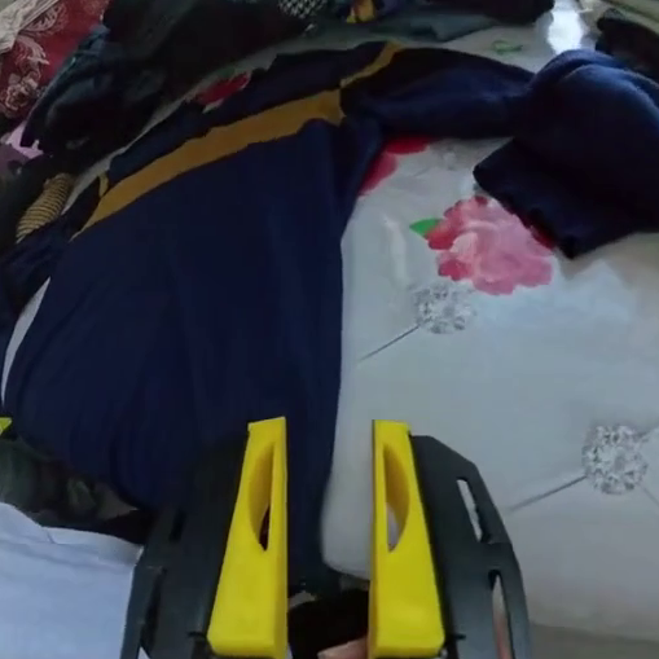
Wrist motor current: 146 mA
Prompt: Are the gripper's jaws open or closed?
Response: The gripper's jaws are open, with a gap between them.

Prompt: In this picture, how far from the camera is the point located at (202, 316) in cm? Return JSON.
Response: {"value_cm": 27.9}

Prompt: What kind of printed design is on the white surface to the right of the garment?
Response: Pink flowers and sparkly jewels

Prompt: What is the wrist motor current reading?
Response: 146 mA

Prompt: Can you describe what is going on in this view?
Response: A gripper with yellow and black jaws points toward a long-sleeved navy top laid out on a pale patterned surface. More clothes and fabrics, many of them dark, are piled along the far and left sides.

